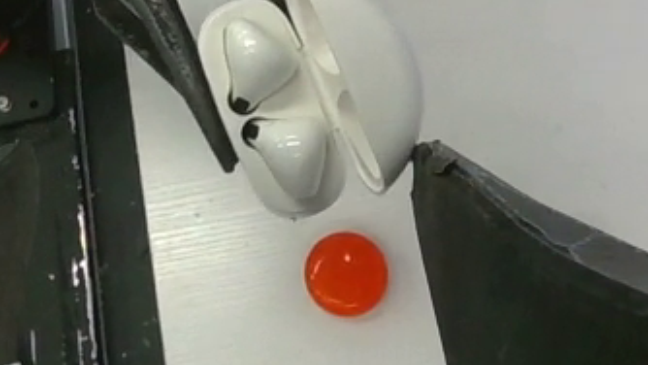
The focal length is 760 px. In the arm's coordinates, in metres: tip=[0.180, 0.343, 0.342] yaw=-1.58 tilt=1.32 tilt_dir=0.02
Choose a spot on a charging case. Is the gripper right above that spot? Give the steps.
Charging case: pixel (321, 119)
Where the gripper would land: (231, 175)
Gap right in the image ≈ 0.020 m
Gap up in the image ≈ 0.010 m
Image right, in the arm's axes = (cos(yaw), sin(yaw)) = (cos(-1.58), sin(-1.58)) = (-0.009, -1.000)
Image up, in the arm's axes = (-sin(yaw), cos(yaw)) = (1.000, -0.009)
Move = gap right · image right + gap up · image up = 0.020 · (-0.009, -1.000) + 0.010 · (1.000, -0.009) = (0.010, -0.020) m
Target = tip + move = (0.180, 0.343) + (0.010, -0.020) = (0.190, 0.323) m
Distance to move = √(0.010² + (-0.020)²) = 0.022 m
Lined up (within 0.02 m)? 0.022 ≥ 0.02, so no
